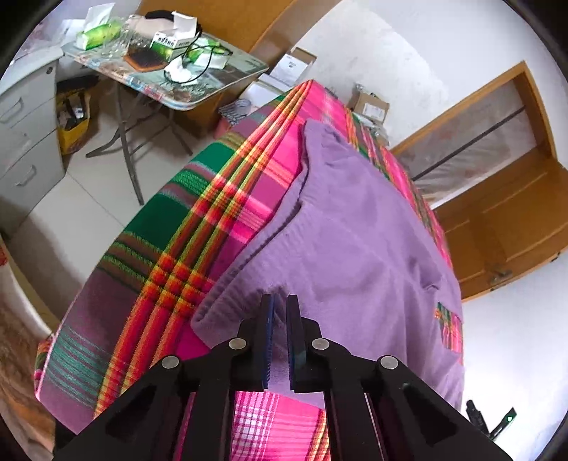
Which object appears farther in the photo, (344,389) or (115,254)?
(115,254)

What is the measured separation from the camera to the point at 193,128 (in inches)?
40.14

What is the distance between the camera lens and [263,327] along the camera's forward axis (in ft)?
0.304

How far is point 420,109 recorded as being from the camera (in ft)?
3.335

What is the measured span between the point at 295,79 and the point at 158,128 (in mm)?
816

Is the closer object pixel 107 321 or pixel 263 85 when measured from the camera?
pixel 107 321

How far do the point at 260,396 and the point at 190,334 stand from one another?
5.8 centimetres

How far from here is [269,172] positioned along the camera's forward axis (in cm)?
19.9

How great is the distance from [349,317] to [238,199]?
131 millimetres

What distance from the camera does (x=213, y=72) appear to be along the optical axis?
444mm

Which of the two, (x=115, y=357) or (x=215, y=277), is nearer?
(x=115, y=357)

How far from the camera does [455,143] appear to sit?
1248 millimetres

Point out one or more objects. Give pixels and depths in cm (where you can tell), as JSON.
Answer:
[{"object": "grey drawer cabinet", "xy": [25, 124]}, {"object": "folding table", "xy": [213, 92], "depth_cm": 40.7}]

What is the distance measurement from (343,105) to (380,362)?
26.03 inches

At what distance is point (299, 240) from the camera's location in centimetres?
16.9

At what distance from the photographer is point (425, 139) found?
4.420 feet

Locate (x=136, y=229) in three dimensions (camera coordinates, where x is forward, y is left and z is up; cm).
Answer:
(11.1, 8.8, 0.9)

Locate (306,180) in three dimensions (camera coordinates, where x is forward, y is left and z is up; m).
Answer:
(0.209, -0.023, 0.063)
